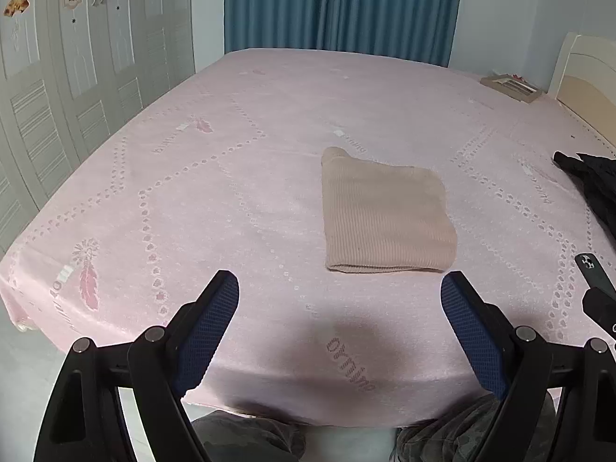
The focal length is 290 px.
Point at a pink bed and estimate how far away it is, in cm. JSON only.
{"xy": [204, 209], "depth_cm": 48.4}
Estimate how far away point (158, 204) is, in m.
0.480
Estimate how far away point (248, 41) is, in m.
2.095
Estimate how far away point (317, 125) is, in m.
0.773
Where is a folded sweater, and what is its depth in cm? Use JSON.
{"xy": [384, 218], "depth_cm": 42.6}
